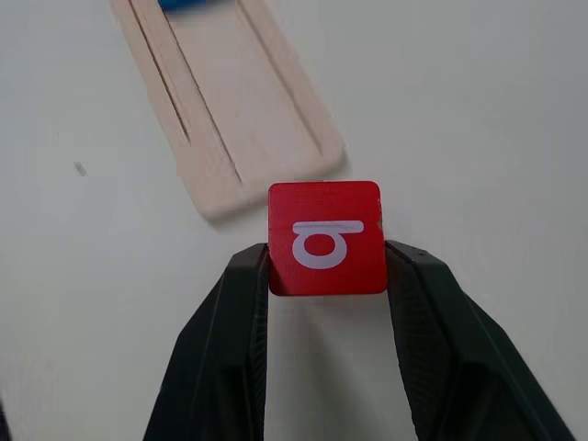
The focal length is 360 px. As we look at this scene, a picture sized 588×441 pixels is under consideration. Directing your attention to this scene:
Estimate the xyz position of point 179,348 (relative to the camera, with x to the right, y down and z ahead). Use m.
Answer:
(-0.019, 0.023, 0.063)

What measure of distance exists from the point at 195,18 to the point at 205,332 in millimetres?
147

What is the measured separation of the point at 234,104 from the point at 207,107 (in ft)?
0.04

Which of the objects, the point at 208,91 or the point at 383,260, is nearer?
the point at 383,260

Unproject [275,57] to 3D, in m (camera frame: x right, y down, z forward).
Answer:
(-0.006, -0.070, 0.156)

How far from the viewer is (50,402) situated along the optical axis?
0.12 metres

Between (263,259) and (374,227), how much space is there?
30mm

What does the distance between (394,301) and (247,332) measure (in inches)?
1.71

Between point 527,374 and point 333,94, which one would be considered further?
point 333,94

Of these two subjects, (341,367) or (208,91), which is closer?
(341,367)

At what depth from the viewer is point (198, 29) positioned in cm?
15.8

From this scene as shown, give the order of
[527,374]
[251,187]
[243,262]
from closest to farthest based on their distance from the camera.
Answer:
[527,374] < [243,262] < [251,187]

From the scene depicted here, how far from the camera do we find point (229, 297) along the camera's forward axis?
7.1 cm

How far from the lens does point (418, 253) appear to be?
0.09 metres

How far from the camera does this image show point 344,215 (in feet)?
0.31

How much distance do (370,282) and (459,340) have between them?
1.23 inches

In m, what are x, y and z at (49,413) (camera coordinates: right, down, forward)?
(-0.078, 0.063, 0.116)

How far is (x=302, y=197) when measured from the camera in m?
0.10

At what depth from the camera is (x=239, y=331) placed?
6.4 centimetres

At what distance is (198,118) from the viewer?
147 millimetres

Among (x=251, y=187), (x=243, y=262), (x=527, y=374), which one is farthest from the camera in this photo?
(x=251, y=187)

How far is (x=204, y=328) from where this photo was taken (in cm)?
6.6
